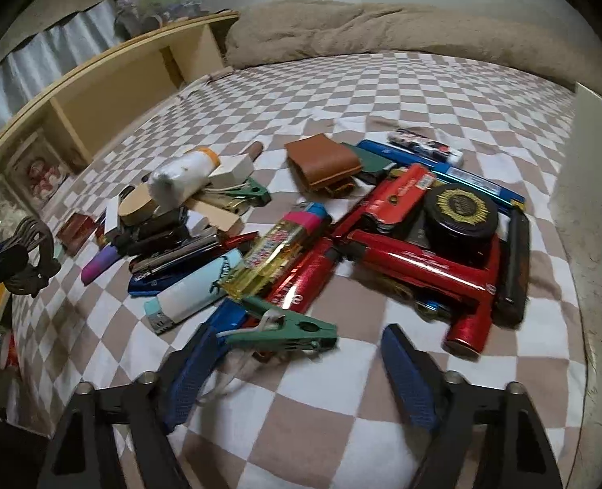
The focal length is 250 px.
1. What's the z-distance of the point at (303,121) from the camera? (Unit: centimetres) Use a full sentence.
From the viewpoint of this photo, the point at (303,121) is 30.5 cm away.
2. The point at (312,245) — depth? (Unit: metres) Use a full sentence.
Relative to the camera, the point at (312,245) sits at a depth of 0.158 m.
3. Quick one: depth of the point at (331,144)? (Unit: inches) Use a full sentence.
The estimated depth of the point at (331,144) from the camera is 8.1 in.
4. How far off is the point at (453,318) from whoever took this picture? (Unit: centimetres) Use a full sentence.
In camera coordinates, the point at (453,318) has a depth of 10.6 cm.
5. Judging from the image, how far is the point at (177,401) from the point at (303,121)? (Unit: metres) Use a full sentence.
The segment joining the point at (177,401) and the point at (303,121) has a length of 0.329 m.
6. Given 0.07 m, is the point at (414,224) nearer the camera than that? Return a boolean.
False
